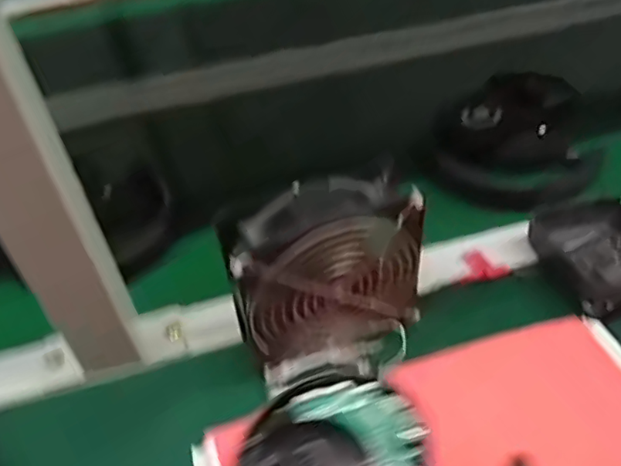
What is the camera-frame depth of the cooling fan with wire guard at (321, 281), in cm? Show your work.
Opposite edges: (233, 296), (424, 215)
Actual size parallel to the image plane ≈ 13.3 cm
Apparent size = √((424 - 233)² + (296 - 215)²) = 207 px
Focal length ≈ 580 px
Depth = focal length · actual size / apparent size = 580 · 13.3 / 207 = 37.3 cm
